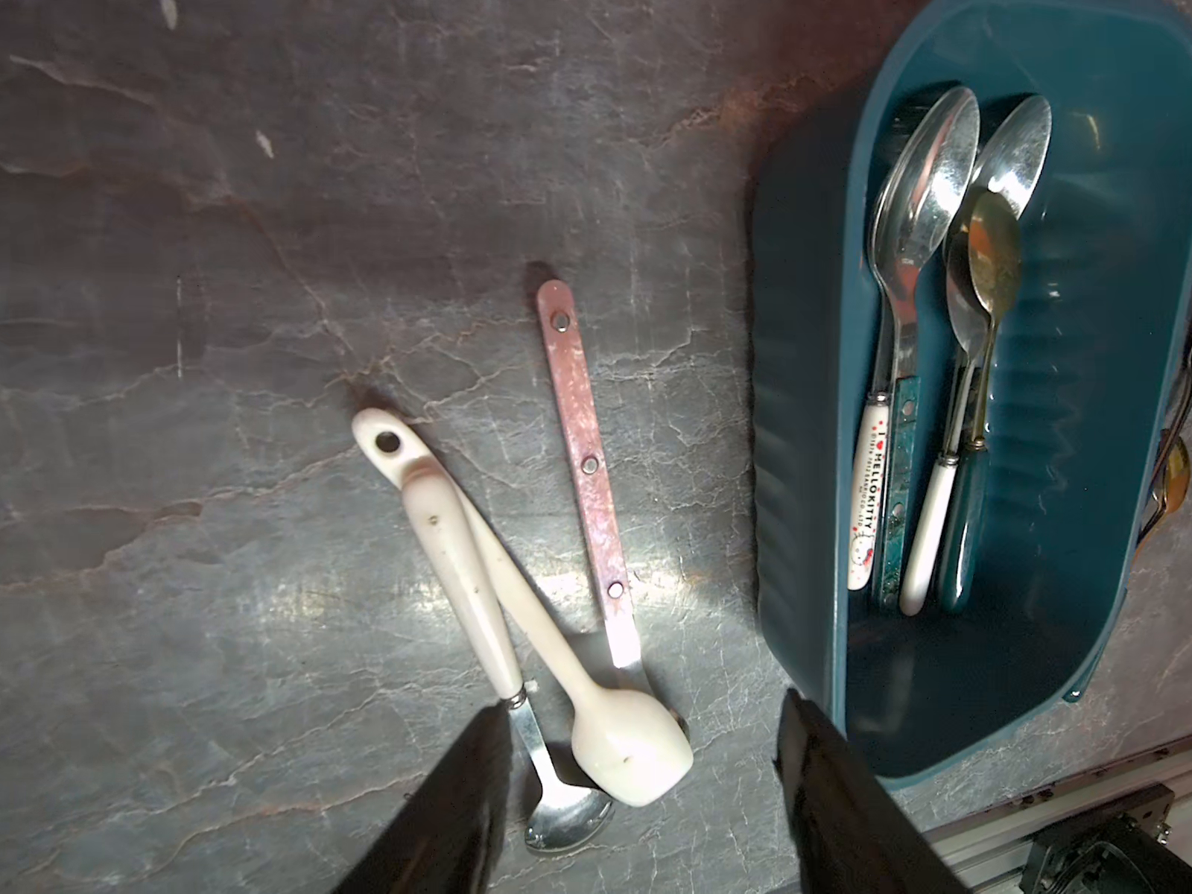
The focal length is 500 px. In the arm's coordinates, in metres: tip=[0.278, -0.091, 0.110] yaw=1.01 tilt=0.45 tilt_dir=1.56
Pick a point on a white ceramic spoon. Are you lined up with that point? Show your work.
White ceramic spoon: pixel (631, 746)
Spot straight below the gripper: (545, 530)
Gap right in the picture ≈ 0.023 m
Gap up in the picture ≈ -0.075 m
Picture right, in the arm's axes = (cos(yaw), sin(yaw)) = (cos(1.01), sin(1.01)) = (0.532, 0.847)
Picture up, in the arm's axes = (-sin(yaw), cos(yaw)) = (-0.847, 0.532)
Move = gap right × picture right + gap up × picture up = 0.023 × (0.532, 0.847) + (-0.075) × (-0.847, 0.532) = (0.076, -0.020) m
New position = tip + move = (0.278, -0.091) + (0.076, -0.020) = (0.354, -0.111) m
Length of the move = √(0.076² + (-0.020)²) = 0.079 m
Lined up (within 0.02 m)? 0.079 ≥ 0.02, so no
